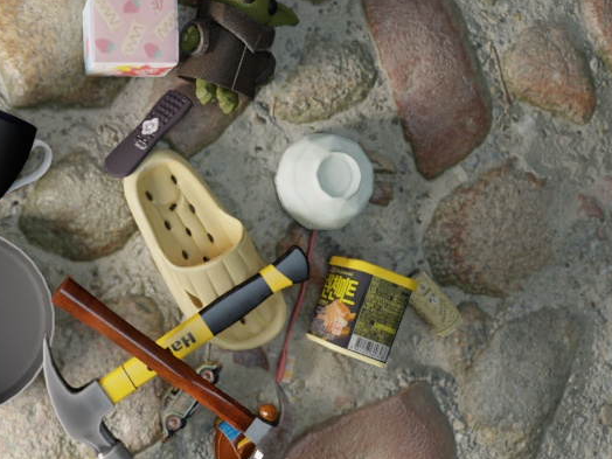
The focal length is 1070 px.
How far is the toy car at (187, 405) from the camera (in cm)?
121.5
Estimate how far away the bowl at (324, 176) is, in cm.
123.7
